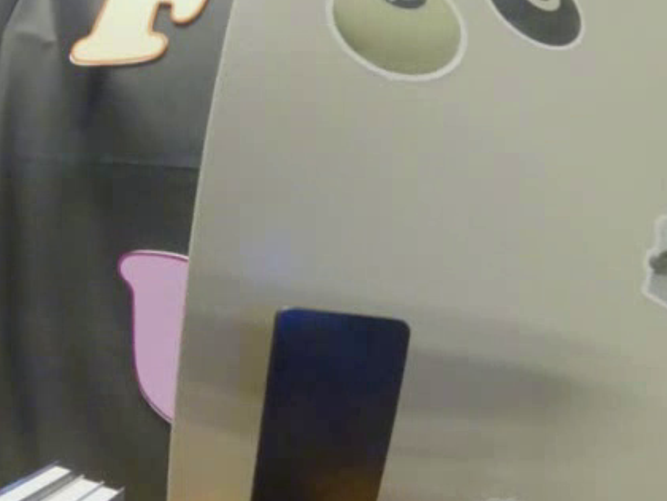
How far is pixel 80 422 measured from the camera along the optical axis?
26.96 inches

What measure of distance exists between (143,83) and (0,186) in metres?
0.295

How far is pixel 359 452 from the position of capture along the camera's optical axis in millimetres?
111

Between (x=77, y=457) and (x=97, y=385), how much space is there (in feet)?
0.491

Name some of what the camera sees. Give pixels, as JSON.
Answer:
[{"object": "cabinet", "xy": [513, 245]}, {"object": "black eight ball", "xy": [532, 2]}, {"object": "cream billiard ball", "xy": [397, 23]}]

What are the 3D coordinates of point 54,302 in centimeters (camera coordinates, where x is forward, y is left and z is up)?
(69.7, 41.6, -8.0)

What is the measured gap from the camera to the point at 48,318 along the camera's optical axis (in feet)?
2.283

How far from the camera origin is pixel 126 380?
0.686 meters

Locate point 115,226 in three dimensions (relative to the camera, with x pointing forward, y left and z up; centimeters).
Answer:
(70.0, 31.0, 4.6)

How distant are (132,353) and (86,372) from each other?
88 mm

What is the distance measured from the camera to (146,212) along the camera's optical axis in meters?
0.698

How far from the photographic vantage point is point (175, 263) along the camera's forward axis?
0.689 meters

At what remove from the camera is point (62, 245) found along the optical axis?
2.303 feet

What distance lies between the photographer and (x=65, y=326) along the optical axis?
69.5cm

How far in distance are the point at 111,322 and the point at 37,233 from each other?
0.203 metres
